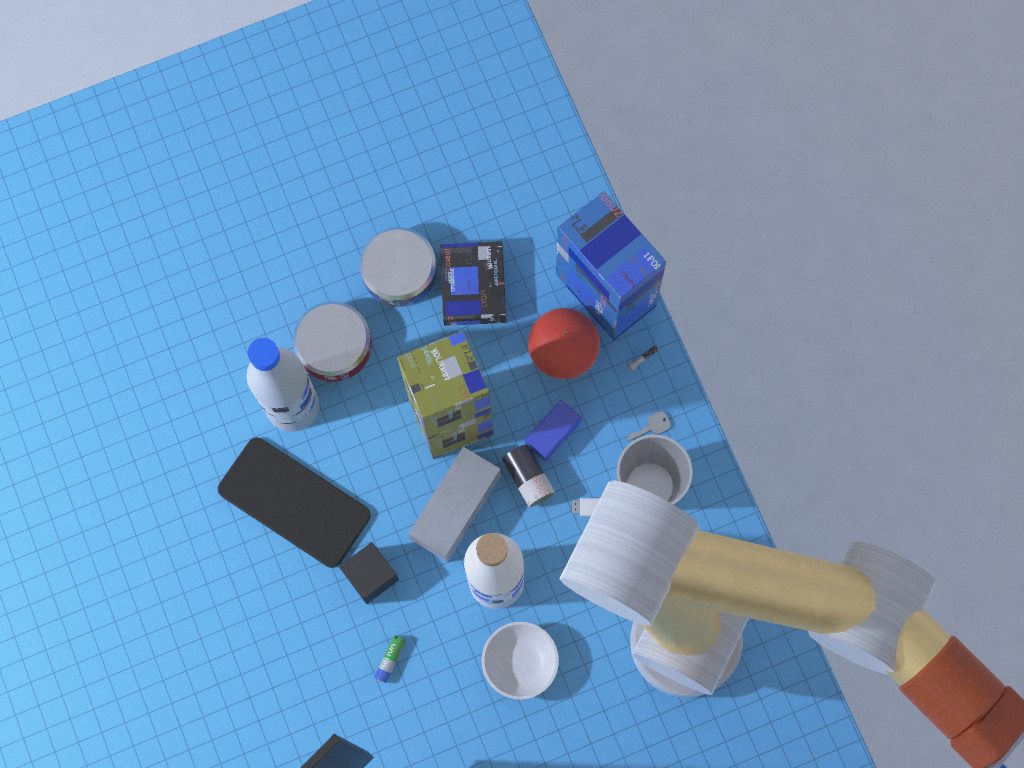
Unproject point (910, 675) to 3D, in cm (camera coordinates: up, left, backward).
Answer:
(-27.5, -37.6, -175.5)

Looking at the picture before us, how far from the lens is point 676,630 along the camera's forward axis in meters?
1.763

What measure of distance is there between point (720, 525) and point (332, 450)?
1.422ft

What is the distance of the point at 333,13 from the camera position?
2176 mm

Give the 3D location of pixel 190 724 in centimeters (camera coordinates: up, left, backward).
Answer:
(-36.3, 34.3, -198.2)

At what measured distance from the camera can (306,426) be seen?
6.741ft

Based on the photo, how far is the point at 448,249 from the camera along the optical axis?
81.79 inches

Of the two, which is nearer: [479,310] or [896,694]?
[479,310]

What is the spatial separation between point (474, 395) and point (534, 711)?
0.366 m

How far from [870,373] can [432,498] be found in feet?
3.456

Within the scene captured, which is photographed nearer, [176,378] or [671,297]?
[176,378]

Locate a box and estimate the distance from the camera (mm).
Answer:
(473,283), 2068 mm

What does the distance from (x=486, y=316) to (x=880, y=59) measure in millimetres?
1167

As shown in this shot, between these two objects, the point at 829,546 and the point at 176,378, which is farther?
the point at 829,546

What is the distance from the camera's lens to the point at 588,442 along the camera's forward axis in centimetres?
205.0

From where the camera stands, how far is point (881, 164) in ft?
9.539

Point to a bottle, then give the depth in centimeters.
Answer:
[281,386], 190.1 centimeters

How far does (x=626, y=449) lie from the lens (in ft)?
6.436

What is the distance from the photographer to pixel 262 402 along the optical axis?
193.6 cm
